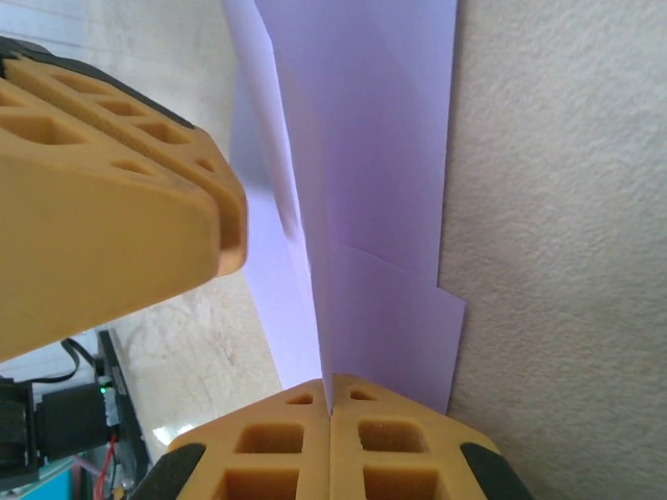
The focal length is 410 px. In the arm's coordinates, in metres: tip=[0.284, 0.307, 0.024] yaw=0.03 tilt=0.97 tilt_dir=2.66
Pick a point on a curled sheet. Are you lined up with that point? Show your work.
Curled sheet: at (357, 72)
Going straight down, the gripper lands at: (370, 383)
Offset right in the picture ≈ -0.003 m
Offset up in the picture ≈ 0.075 m
Picture right, in the arm's axes = (cos(yaw), sin(yaw)) = (cos(0.03), sin(0.03)) = (1.000, 0.030)
Picture up, in the arm's axes = (-sin(yaw), cos(yaw)) = (-0.030, 1.000)
Move = offset right * picture right + offset up * picture up = -0.003 * (1.000, 0.030) + 0.075 * (-0.030, 1.000) = (-0.005, 0.075) m
Target = tip + move = (0.284, 0.307) + (-0.005, 0.075) = (0.279, 0.382) m
Distance to move = sqrt((-0.005)^2 + 0.075^2) = 0.075 m
Lined up (within 0.02 m)? 0.075 >= 0.02, so no
